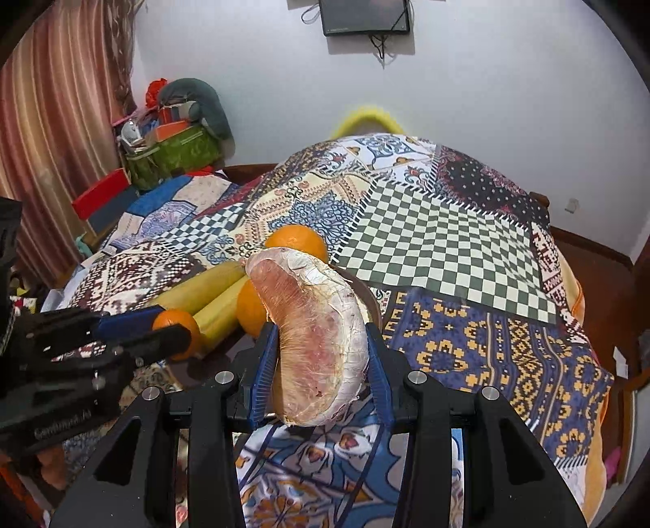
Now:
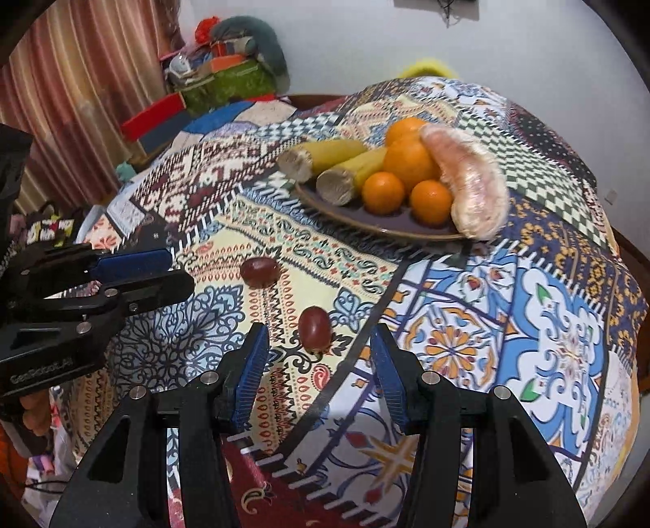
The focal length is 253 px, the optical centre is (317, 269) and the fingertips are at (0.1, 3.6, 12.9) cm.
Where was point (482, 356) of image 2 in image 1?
[314, 523]
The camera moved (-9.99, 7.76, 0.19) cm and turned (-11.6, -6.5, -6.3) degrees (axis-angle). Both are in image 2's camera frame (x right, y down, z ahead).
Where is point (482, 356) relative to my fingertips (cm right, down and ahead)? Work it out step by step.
Match in image 1: (314, 523)
Lens distortion: too large to triangulate
Depth by eye ≈ 11.6 cm
Right of the camera ≈ 9.5 cm
Down from the camera ≈ 5.0 cm
From the fingertips = (right, down, depth) - fingertips = (9.5, 5.0, 11.6) - (0.1, 3.6, 12.9) = (9.4, 1.4, -1.3) cm
Would closing now pinch that exact spot? no
